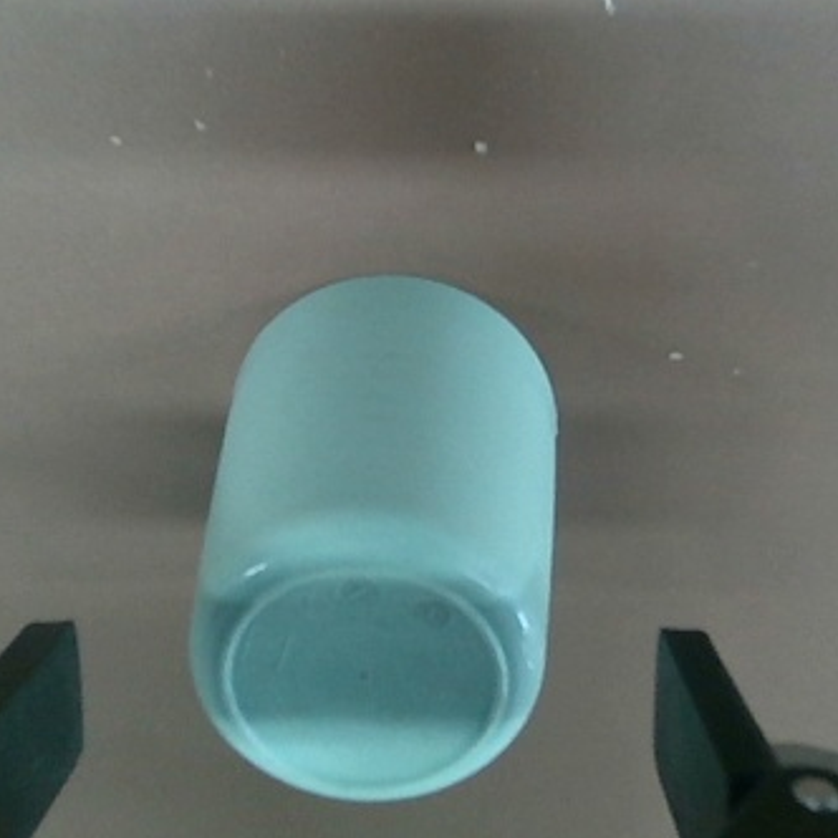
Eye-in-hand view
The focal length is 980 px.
width (the light blue cup): 6.0 centimetres
the light blue cup longest visible dimension: 10.4 centimetres
